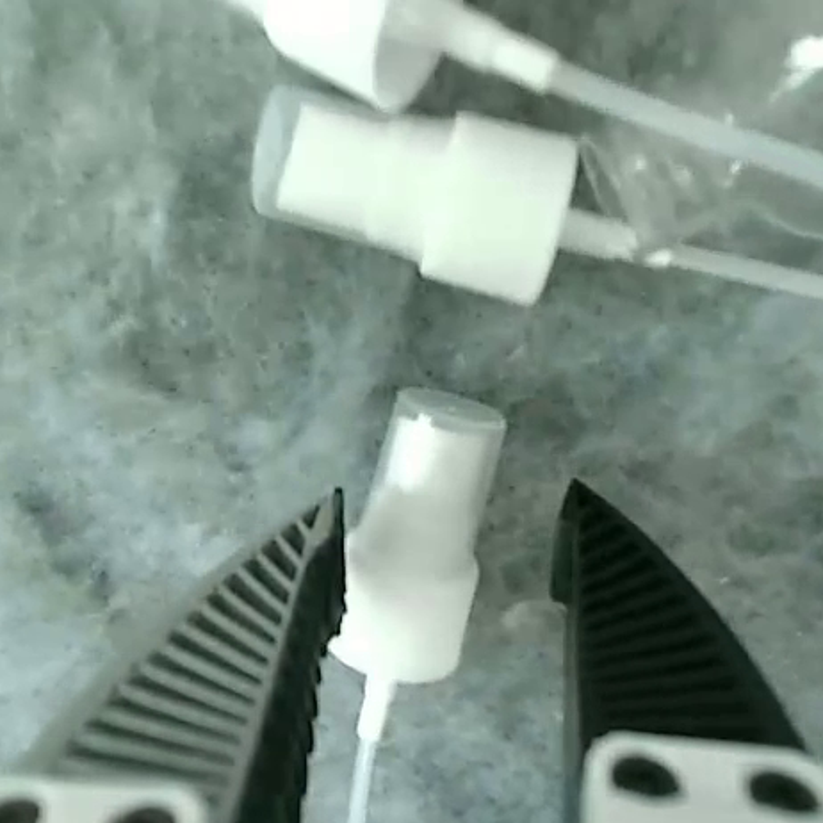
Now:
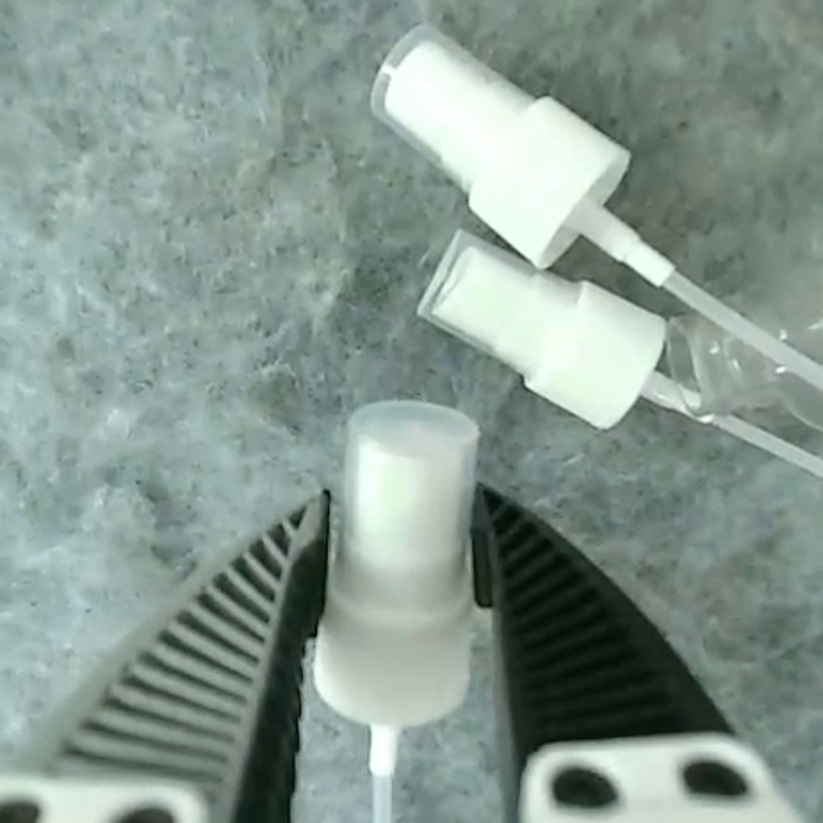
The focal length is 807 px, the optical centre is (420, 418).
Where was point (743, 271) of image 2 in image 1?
[678, 50]
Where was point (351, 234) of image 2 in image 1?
[164, 131]
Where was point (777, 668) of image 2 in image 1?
out of view
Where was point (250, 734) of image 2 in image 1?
on the gripper
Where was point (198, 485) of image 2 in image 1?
[84, 483]
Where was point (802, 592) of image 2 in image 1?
out of view
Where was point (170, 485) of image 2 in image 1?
[52, 490]
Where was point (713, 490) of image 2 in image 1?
[700, 351]
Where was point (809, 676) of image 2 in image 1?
out of view
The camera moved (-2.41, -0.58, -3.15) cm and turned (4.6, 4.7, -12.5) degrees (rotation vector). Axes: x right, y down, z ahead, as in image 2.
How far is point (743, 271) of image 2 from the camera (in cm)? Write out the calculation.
In image 1: (678, 50)
Lens distortion: small
Without the rotation = (678, 50) rotated by (-4.6, -4.7, 12.5) degrees = (663, 187)
Parallax in y = 187 − 271 = -84 px
Pixels from centre = 187 − 418 = -231 px
Depth = (focal length × move down − pixels from centre × move ahead) / parallax = (807 × (-0.58) − (-231) × (-3.15)) / (-84) = (-468.06 − 727.65) / (-84) = -1195.71 / (-84) = 14.2 cm
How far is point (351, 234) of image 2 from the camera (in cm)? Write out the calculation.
In image 1: (164, 131)
Lens distortion: small
Without the rotation = (164, 131) rotated by (-4.6, -4.7, 12.5) degrees = (160, 140)
Parallax in x = 160 − 351 = -191 px
Pixels from centre = 160 − 420 = -260 px
Depth = (focal length × move right − pixels from centre × move ahead) / parallax = (807 × (-2.41) − (-260) × (-3.15)) / (-191) = (-1944.87 − 819) / (-191) = -2763.87 / (-191) = 14.5 cm
